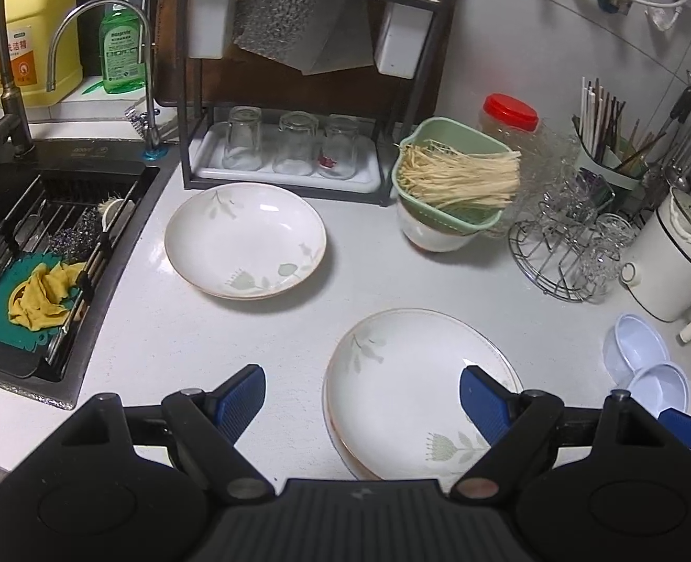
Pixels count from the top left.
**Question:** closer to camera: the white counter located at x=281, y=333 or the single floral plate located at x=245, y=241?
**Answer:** The white counter is nearer the lens.

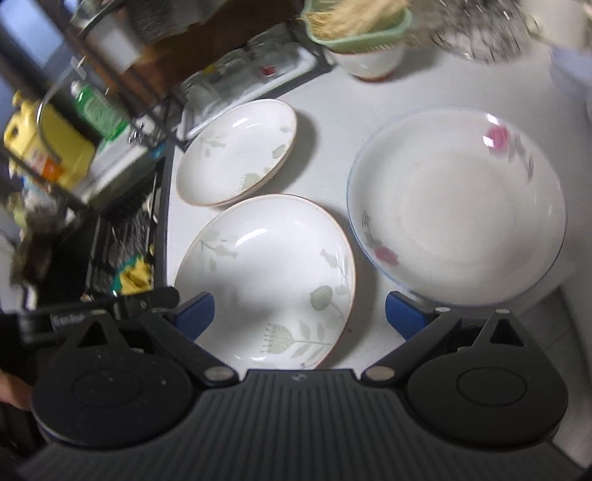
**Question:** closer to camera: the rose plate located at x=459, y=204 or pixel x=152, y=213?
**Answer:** The rose plate located at x=459, y=204 is nearer the lens.

